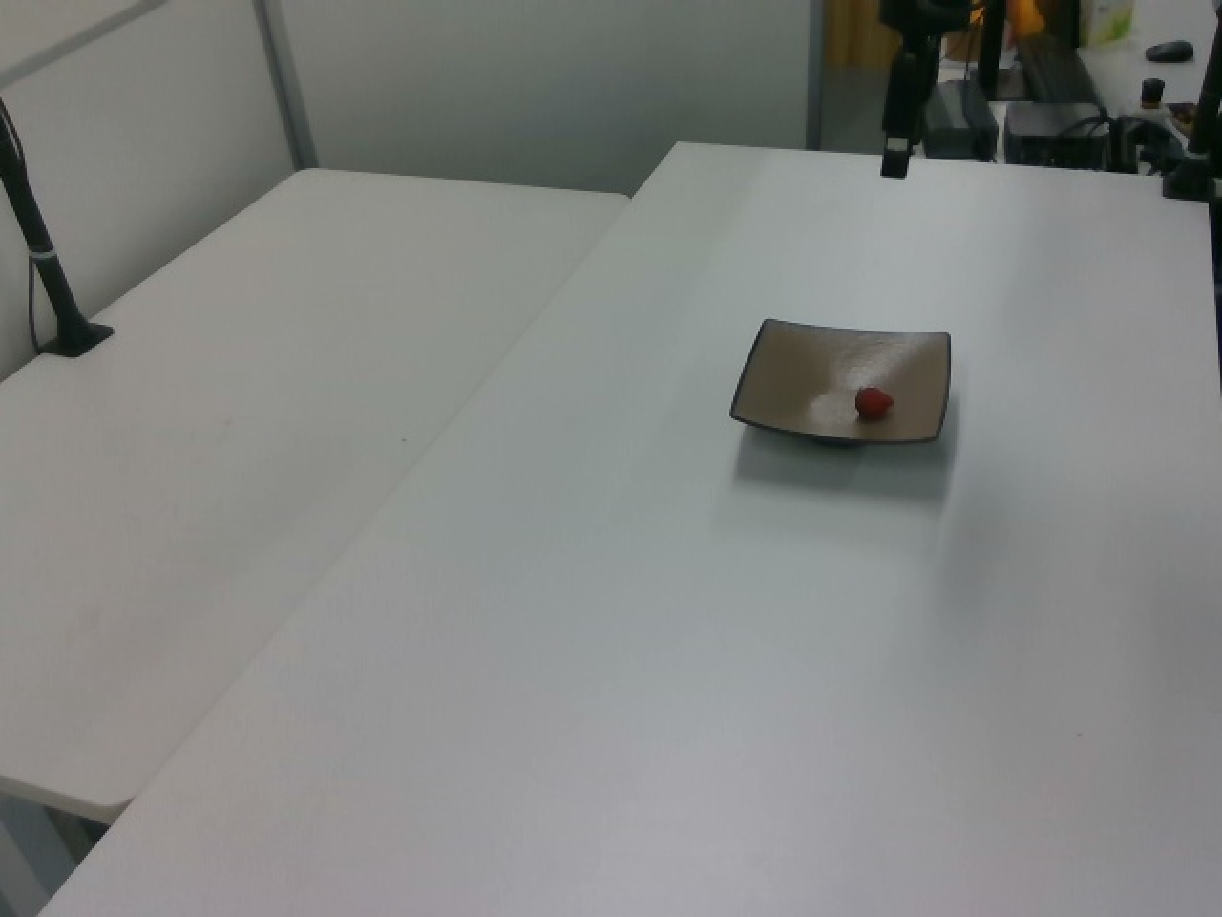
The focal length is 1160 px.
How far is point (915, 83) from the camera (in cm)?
92.2
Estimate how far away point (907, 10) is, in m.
0.928
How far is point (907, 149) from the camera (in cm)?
97.2
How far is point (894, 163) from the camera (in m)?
0.976
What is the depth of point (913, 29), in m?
0.932
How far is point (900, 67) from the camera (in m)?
0.921
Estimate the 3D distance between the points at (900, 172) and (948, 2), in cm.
13.5
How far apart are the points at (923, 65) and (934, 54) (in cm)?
7.6
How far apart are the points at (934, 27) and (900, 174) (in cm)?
11.8
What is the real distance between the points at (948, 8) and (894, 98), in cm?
7.9
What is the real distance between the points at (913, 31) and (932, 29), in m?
0.015
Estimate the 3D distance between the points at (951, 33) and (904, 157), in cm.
10.2
